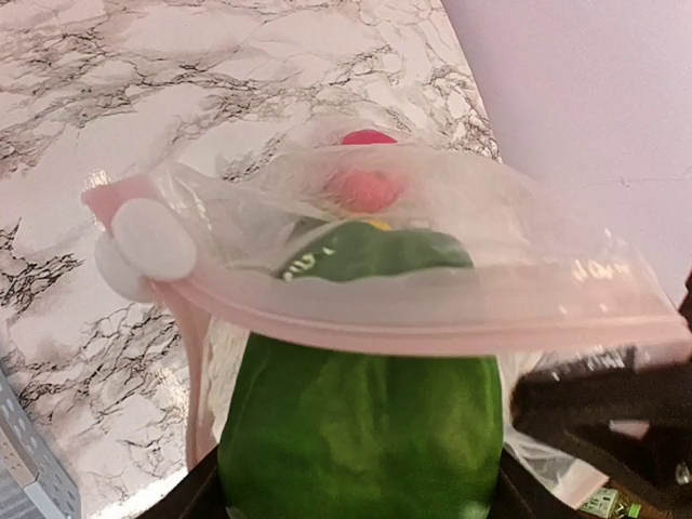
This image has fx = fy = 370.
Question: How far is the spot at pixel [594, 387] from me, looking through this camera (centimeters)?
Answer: 7.2

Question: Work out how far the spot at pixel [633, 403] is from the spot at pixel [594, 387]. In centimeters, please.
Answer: 1.1

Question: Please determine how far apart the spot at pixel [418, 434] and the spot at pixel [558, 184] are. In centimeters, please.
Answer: 55.5

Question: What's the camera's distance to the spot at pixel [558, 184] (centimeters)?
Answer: 50.0

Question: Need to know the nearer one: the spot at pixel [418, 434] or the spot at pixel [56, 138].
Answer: spot at pixel [418, 434]

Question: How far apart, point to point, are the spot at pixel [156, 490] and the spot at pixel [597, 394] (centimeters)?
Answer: 29.6

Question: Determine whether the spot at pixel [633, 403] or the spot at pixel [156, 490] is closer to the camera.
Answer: spot at pixel [633, 403]

